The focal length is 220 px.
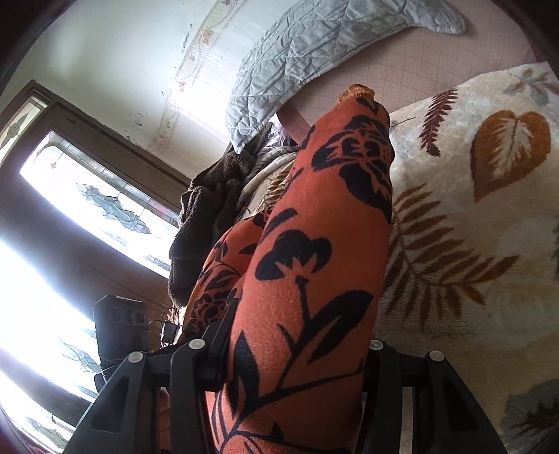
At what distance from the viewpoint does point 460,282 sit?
0.126 meters

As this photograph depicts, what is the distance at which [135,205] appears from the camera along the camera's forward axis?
978 millimetres

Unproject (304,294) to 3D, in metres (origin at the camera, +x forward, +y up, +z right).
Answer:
(0.071, -0.016, 0.007)

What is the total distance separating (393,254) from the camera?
0.658ft

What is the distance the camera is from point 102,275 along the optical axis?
31.45 inches

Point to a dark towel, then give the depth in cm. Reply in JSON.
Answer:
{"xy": [209, 217], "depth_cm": 62.3}

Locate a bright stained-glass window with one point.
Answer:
[87, 209]

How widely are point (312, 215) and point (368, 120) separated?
3.39 inches

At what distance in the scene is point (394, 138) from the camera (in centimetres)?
27.1

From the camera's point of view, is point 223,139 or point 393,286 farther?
point 223,139

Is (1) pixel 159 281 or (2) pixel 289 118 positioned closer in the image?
(2) pixel 289 118

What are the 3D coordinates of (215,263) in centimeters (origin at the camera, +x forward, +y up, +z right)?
(23.2, -2.0, -7.6)

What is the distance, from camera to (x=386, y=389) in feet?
0.172

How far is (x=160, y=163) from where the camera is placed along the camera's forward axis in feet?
3.522

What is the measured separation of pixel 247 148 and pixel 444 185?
0.626 m

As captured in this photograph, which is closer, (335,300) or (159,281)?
(335,300)

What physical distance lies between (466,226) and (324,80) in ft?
1.284

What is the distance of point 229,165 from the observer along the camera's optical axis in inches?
24.90

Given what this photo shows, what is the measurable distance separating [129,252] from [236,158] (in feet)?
2.631
